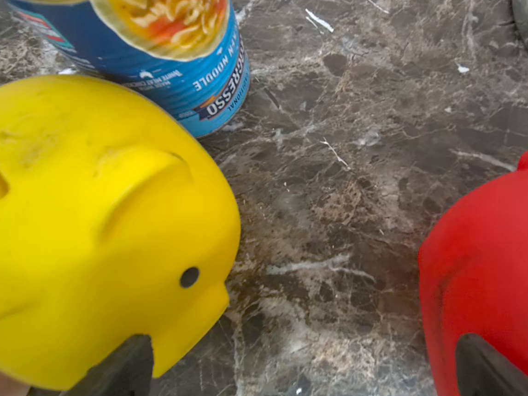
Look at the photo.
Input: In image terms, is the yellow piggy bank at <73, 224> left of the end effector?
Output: yes
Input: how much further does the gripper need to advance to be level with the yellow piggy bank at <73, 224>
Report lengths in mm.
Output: ~6 mm
